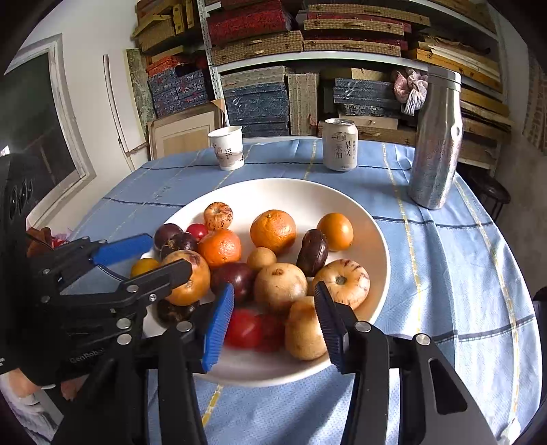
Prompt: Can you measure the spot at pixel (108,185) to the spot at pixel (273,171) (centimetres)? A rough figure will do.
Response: Roughly 133 cm.

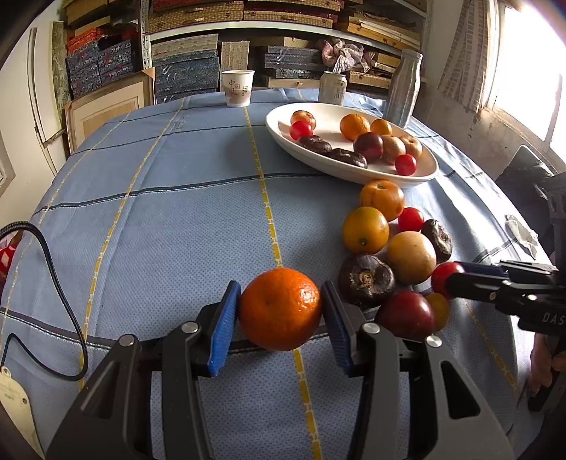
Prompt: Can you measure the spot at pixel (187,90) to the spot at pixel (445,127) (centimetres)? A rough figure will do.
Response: Roughly 180 cm.

